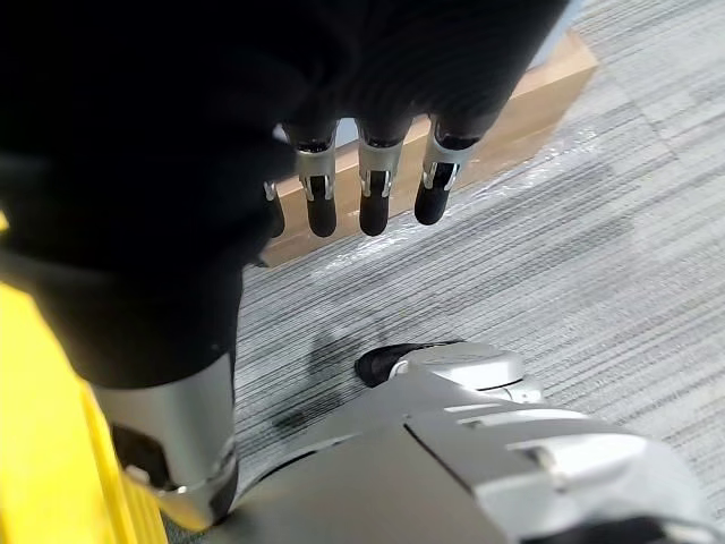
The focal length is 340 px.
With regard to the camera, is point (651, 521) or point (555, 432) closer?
point (651, 521)

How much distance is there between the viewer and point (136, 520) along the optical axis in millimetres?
363

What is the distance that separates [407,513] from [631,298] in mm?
609

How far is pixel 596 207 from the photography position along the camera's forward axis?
1.817ft

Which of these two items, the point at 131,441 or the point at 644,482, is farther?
the point at 644,482

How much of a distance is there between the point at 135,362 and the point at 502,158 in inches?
24.42

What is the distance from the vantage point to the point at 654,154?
556 millimetres

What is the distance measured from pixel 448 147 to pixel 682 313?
0.617m

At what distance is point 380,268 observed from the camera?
57.6 cm

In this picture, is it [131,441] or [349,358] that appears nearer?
[131,441]

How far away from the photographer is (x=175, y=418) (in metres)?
0.069

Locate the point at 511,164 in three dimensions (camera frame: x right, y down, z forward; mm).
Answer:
(274, -208, 585)

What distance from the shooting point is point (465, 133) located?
0.345ft

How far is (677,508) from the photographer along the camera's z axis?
0.334 feet

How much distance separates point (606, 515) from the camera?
0.084 metres

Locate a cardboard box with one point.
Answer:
[534, 101]

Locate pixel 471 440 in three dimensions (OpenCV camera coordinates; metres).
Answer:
(0.048, 0.061, 0.136)

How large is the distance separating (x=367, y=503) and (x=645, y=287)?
24.63 inches
